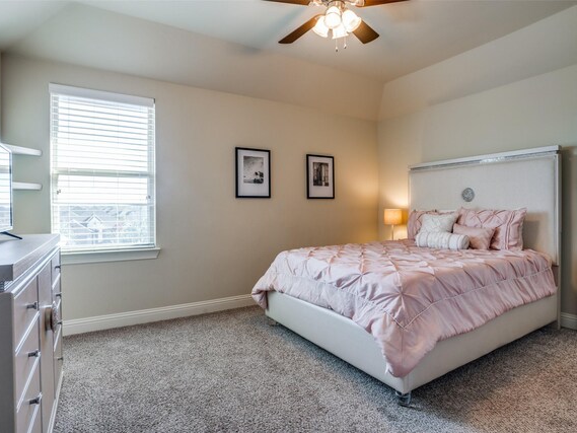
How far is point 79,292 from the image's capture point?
9.63ft

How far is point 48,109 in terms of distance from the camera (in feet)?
9.14

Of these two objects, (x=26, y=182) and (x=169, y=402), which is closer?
(x=169, y=402)

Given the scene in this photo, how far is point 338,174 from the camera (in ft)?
14.8

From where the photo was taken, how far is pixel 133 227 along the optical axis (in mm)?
3202

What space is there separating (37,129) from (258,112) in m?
2.17

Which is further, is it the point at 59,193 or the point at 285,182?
the point at 285,182

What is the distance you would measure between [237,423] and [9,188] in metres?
1.80

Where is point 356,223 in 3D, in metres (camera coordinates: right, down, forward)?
(0.99, 0.10, 4.69)

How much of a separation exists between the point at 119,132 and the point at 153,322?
1.91 metres

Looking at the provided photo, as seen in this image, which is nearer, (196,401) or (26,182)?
(196,401)

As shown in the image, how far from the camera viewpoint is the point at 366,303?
2002 mm

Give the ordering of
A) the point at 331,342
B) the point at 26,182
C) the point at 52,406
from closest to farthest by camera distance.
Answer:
the point at 52,406
the point at 331,342
the point at 26,182

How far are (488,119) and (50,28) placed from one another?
4.33 metres

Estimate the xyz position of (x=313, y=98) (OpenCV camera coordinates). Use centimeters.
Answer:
(33, -150, 412)

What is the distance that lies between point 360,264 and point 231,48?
2.47 metres

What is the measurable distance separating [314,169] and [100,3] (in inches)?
108

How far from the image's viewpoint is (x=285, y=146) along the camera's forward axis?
405 centimetres

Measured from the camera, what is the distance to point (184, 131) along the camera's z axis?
339 cm

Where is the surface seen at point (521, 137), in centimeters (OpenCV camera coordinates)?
(244, -83, 340)

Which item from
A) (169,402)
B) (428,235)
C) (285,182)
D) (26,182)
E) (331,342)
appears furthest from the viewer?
(285,182)

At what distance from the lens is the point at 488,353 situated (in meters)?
2.44

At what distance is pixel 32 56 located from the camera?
8.90 ft
